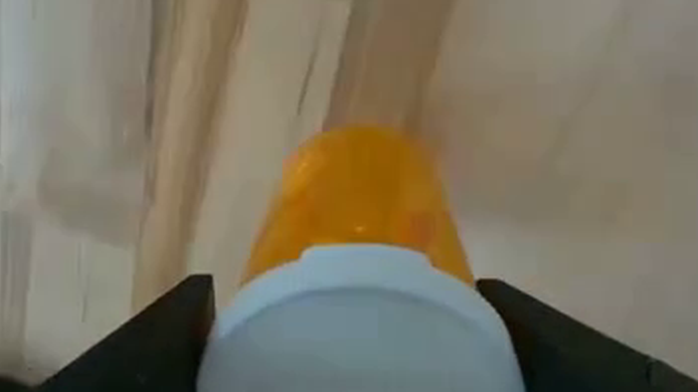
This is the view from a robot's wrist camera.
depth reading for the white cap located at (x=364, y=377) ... 3.1 inches.
